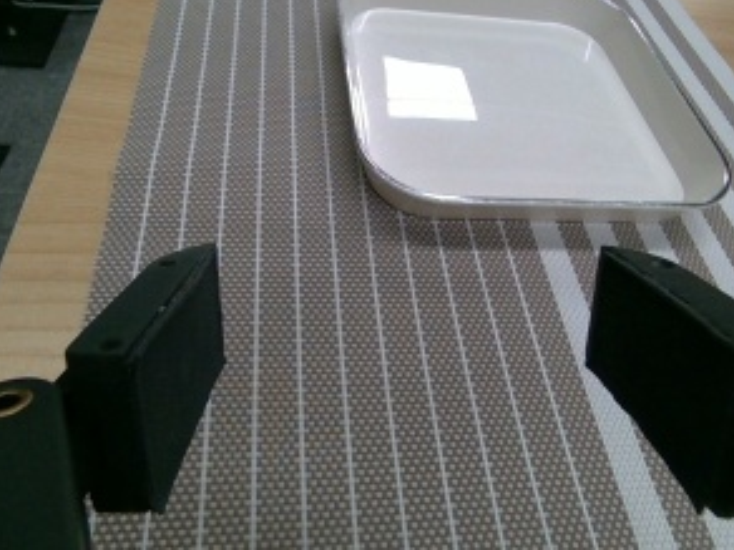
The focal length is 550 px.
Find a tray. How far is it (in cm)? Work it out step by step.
Position in the image: (526, 119)
Opposite edges: (351, 92), (688, 98)
Size in pixels = √((688 - 351)² + (98 - 92)²) = 337 px
Real size ≈ 15.1 cm
Depth = focal length · real size / size in pixels = 550 · 15.1 / 337 = 24.6 cm
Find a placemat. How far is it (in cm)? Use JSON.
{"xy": [413, 425], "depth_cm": 15.6}
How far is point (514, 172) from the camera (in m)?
0.222
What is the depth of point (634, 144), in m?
0.245
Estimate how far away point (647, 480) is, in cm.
15.6
